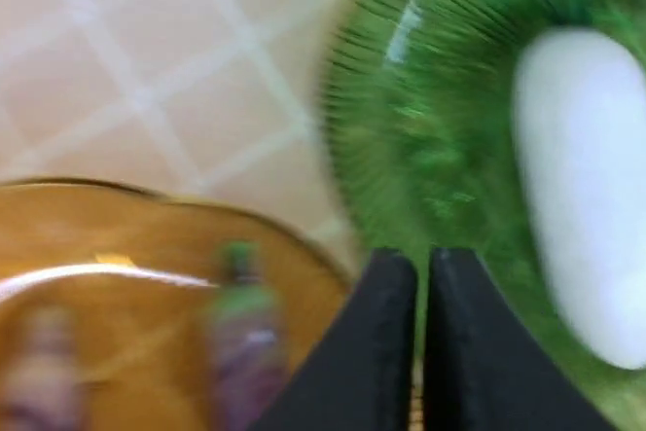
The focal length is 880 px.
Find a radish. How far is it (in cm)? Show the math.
Position in the image: (604, 192)
Edge pixels: (564, 29), (642, 368)
Span in the image = sqrt((642 - 564)^2 + (368 - 29)^2) = 348 px
True span ≈ 12.0 cm
Distance = focal length * true span / span in the image = 880 * 12.0 / 348 = 30.3 cm
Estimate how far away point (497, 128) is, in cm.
32.8
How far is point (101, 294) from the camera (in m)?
0.285
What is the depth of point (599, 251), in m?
0.290
